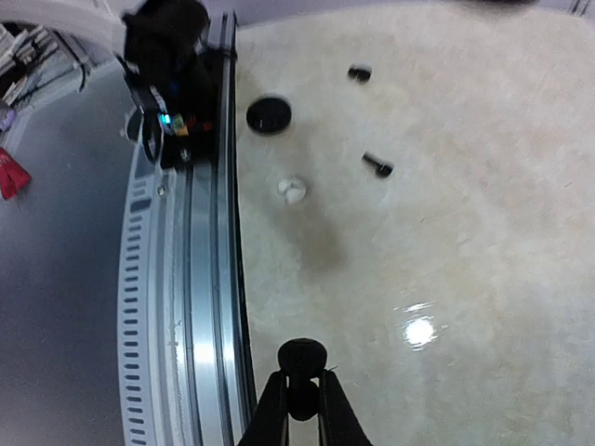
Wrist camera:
<question>Distance of the spot at pixel 128,55 from the lens? Roughly is fine.</question>
<answer>It's about 25 cm away.</answer>
<question>What distance is the spot at pixel 539,244 from the camera at? Roughly is fine.</question>
<answer>24 cm or so.</answer>
<question>If I'm looking through this camera, how far away is the spot at pixel 186,401? Roughly is fine.</question>
<answer>I'd estimate 24 cm.</answer>
<question>How far away from the viewer does the spot at pixel 252,387 sit? Roughly is fine.</question>
<answer>It's about 24 cm away.</answer>
<question>Less than 40 cm between the lens and the spot at pixel 548,275?</question>
<answer>yes</answer>
<question>what depth is the spot at pixel 117,433 at
Roughly is fine.</question>
<answer>The camera is 23 cm from the spot at pixel 117,433.</answer>
<question>How far is the spot at pixel 186,401 to the spot at pixel 117,433? Roughly is fine.</question>
<answer>10 cm</answer>
